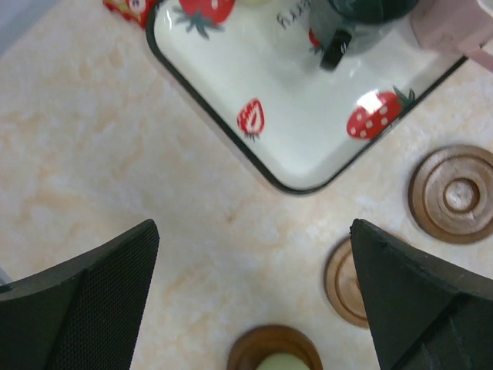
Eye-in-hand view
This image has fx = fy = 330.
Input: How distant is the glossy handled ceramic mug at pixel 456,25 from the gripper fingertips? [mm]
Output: 271
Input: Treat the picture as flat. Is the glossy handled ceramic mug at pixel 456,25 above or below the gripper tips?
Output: above
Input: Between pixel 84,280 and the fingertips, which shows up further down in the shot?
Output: pixel 84,280
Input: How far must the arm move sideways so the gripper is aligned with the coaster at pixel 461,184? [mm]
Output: right by 227
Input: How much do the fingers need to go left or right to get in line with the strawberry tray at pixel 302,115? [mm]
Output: right by 52
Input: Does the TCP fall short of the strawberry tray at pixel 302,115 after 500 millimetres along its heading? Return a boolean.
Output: false
